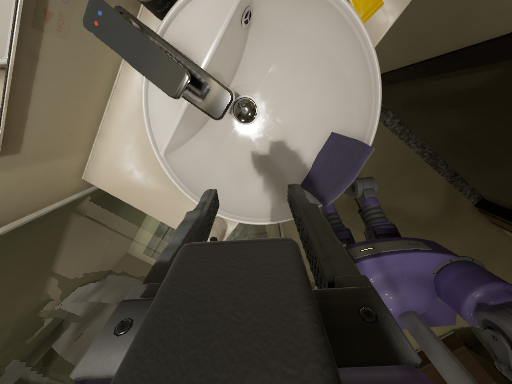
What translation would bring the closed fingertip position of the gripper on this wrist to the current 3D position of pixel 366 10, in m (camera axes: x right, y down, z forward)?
(0.214, -0.350, 0.194)

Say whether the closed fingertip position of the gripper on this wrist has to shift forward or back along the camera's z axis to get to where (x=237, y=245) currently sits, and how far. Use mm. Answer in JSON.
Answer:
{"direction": "back", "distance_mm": 121}

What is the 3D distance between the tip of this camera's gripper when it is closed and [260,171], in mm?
363

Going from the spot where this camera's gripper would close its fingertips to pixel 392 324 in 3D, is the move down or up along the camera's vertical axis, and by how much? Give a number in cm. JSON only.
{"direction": "down", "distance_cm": 3.1}

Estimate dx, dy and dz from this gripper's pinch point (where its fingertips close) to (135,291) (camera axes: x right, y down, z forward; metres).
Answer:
(-0.043, 0.035, -0.097)

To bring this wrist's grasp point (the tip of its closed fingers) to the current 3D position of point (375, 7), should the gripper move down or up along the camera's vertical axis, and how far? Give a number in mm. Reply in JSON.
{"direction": "up", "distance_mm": 356}

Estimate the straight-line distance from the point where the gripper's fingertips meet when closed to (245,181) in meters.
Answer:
0.356

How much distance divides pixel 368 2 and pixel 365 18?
23mm

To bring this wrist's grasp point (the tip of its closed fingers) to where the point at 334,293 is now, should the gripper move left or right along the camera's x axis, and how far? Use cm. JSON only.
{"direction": "right", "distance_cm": 2.7}

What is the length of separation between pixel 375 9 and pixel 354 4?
44 mm

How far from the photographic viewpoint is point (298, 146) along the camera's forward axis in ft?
1.638

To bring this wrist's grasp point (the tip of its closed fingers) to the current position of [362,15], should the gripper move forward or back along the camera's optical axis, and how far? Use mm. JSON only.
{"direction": "forward", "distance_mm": 198}

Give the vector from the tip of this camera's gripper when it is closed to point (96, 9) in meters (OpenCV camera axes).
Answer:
(-0.153, -0.181, 0.016)

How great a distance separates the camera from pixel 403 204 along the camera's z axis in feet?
4.596

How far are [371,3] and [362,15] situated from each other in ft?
0.072

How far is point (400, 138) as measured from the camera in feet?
4.003

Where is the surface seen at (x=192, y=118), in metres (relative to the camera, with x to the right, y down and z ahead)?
(-0.140, -0.162, 0.417)

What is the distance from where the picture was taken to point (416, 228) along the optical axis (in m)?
1.478

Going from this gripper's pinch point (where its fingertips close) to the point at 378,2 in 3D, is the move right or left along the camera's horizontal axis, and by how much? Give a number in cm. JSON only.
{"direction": "right", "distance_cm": 23.5}

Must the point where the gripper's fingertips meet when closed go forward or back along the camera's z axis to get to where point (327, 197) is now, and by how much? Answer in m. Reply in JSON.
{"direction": "forward", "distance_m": 0.261}
